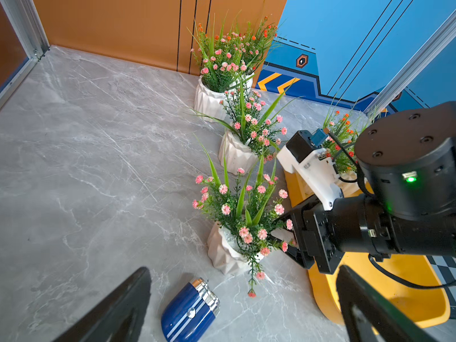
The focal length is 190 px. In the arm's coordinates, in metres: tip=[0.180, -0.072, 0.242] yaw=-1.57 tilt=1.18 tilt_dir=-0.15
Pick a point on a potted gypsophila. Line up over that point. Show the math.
Potted gypsophila: at (242, 211)
Where the gripper would land: (191, 312)
Error right in the image ≈ 0.043 m
Error up in the image ≈ 0.104 m
Image right, in the arm's axes = (cos(yaw), sin(yaw)) = (cos(-1.57), sin(-1.57)) = (0.001, -1.000)
Image up, in the arm's axes = (-sin(yaw), cos(yaw)) = (1.000, 0.001)
Move = error right × image right + error up × image up = 0.043 × (0.001, -1.000) + 0.104 × (1.000, 0.001) = (0.104, -0.043) m
New position = tip + move = (0.180, -0.072) + (0.104, -0.043) = (0.284, -0.115) m
Distance to move = √(0.104² + (-0.043)²) = 0.113 m
Lined up before the move (within 0.02 m)? 0.113 ≥ 0.02, so no
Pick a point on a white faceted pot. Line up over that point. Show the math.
White faceted pot: at (242, 158)
Where the gripper would land: (191, 312)
Error right in the image ≈ 0.057 m
Error up in the image ≈ 0.240 m
Image right, in the arm's axes = (cos(yaw), sin(yaw)) = (cos(-1.57), sin(-1.57)) = (0.001, -1.000)
Image up, in the arm's axes = (-sin(yaw), cos(yaw)) = (1.000, 0.001)
Move = error right × image right + error up × image up = 0.057 × (0.001, -1.000) + 0.240 × (1.000, 0.001) = (0.240, -0.057) m
New position = tip + move = (0.180, -0.072) + (0.240, -0.057) = (0.420, -0.129) m
Distance to move = √(0.240² + (-0.057)²) = 0.247 m
Lined up before the move (within 0.02 m)? 0.247 ≥ 0.02, so no
